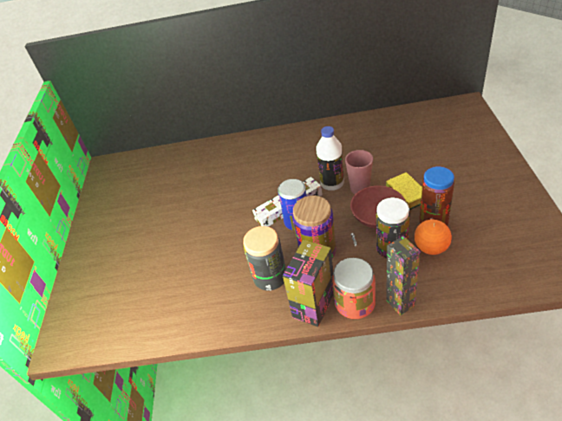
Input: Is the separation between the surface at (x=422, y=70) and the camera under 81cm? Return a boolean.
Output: False
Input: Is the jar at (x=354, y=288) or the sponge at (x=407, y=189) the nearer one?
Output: The jar.
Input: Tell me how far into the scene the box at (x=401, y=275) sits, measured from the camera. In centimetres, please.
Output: About 94cm.
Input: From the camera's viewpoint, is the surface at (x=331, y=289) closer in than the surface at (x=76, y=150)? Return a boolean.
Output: True
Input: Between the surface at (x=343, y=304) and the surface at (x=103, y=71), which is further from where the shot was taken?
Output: The surface at (x=103, y=71).
